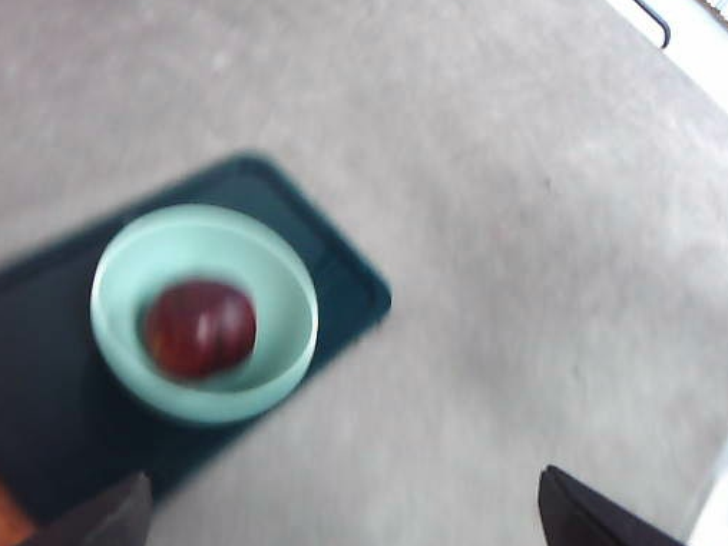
How far does the arm still need to advance before the fingertips are even with the mint-green bowl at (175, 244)? A rough figure will do.
Answer:
0.27 m.
For alignment with the mint-green bowl, is a left correction of the hand required? Reply YES or NO.
Answer:
YES.
